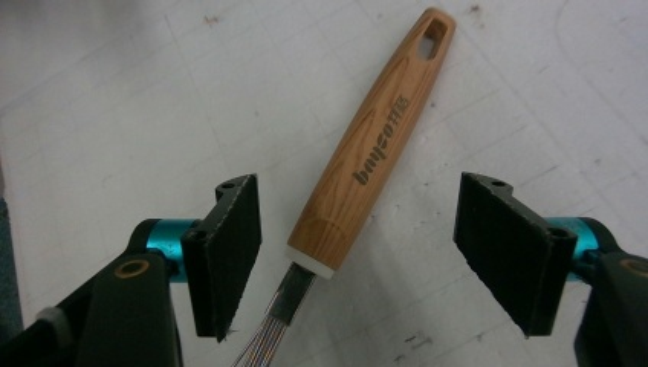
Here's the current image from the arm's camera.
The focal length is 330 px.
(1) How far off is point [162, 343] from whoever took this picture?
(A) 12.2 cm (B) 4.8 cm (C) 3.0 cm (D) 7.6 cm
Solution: (B) 4.8 cm
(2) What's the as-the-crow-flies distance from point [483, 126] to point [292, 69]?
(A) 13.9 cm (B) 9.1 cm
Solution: (B) 9.1 cm
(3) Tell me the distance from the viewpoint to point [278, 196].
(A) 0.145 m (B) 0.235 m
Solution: (A) 0.145 m
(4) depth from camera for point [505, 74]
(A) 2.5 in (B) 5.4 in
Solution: (B) 5.4 in
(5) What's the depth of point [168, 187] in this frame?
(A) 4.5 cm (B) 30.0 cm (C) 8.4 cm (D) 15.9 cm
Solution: (D) 15.9 cm
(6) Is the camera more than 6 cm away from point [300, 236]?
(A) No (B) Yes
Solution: (B) Yes
